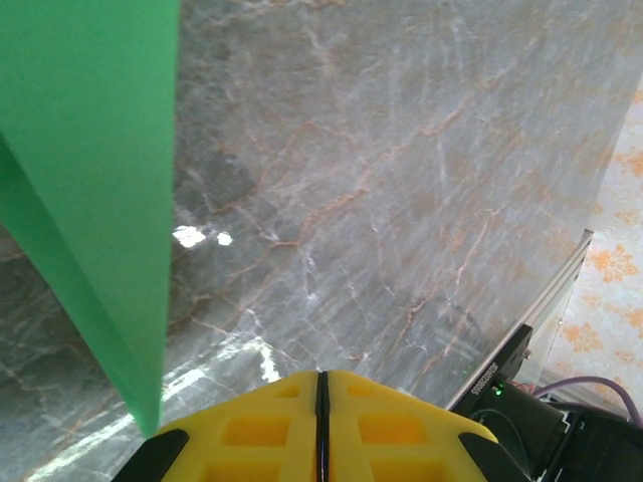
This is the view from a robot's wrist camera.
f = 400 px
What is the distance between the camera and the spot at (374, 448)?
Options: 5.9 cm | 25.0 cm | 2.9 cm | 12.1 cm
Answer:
5.9 cm
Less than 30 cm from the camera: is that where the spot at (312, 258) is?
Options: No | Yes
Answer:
Yes
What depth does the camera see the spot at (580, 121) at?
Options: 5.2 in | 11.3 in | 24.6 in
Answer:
11.3 in
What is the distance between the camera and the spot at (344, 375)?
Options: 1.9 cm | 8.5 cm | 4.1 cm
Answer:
8.5 cm
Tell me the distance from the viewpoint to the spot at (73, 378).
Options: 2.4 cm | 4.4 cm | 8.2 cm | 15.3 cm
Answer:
8.2 cm
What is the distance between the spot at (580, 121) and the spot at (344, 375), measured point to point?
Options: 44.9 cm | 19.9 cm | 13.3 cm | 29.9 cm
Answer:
29.9 cm
